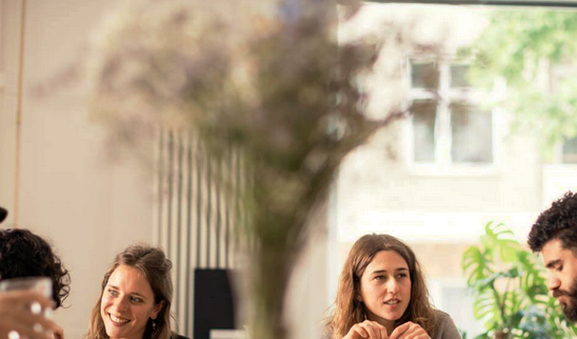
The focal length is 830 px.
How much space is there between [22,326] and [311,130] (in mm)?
672

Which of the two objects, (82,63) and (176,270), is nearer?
(82,63)

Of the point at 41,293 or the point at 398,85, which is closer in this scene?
the point at 398,85

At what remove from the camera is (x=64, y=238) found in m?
4.62

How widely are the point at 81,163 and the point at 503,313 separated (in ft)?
8.50

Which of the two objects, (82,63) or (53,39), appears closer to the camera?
(82,63)

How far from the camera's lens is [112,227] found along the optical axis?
4.71 m

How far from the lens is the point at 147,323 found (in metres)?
3.06

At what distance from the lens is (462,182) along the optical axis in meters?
9.60

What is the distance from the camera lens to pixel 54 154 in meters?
4.64

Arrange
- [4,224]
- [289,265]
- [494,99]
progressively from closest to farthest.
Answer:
[289,265]
[4,224]
[494,99]

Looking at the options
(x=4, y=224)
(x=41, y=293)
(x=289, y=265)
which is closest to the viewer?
(x=289, y=265)

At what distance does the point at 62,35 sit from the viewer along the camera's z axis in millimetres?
4716

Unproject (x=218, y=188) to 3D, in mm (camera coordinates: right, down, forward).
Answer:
(-102, 28, 1207)

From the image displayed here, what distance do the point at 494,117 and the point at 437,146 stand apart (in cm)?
72

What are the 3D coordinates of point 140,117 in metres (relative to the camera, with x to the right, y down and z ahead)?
(-0.22, -0.08, 1.21)

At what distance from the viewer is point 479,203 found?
9581 mm

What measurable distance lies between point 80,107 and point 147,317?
180 cm

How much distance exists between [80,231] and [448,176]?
19.1ft

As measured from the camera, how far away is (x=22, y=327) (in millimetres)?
1471

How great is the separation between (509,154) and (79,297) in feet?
20.5

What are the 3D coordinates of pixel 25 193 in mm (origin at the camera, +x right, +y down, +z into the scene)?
(-1440, 130, 4541)

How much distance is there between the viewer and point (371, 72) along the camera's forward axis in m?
1.30
